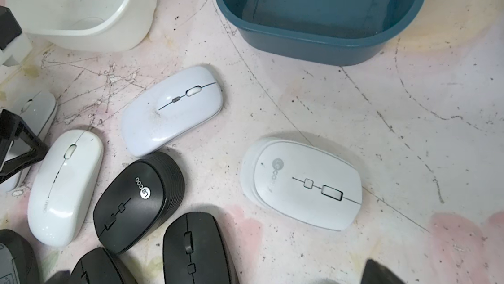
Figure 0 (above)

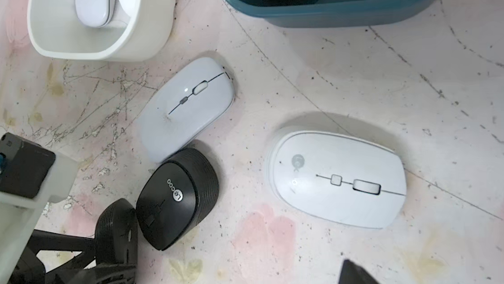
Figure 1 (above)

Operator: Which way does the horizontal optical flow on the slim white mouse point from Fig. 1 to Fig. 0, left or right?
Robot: left
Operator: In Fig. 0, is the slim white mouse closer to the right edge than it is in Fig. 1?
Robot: no
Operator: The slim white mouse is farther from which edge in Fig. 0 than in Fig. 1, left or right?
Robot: right
